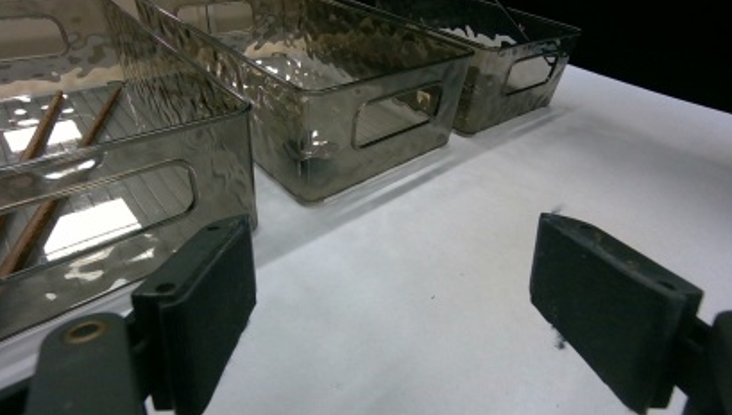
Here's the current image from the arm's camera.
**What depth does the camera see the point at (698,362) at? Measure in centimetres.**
6.2 cm from the camera.

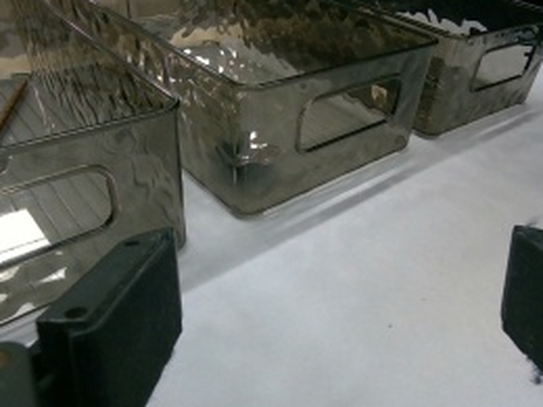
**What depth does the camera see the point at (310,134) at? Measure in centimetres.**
32.8 cm from the camera.

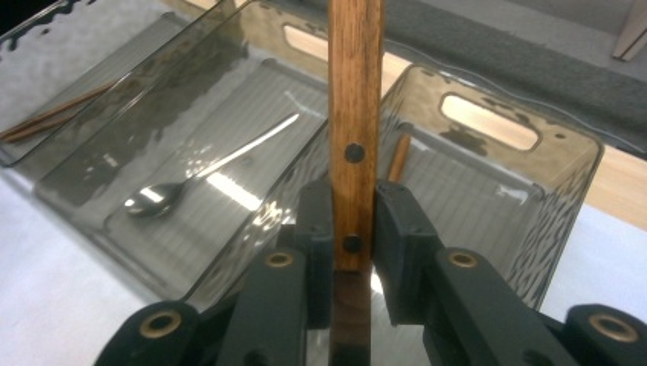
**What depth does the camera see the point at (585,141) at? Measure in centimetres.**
24.3 cm from the camera.

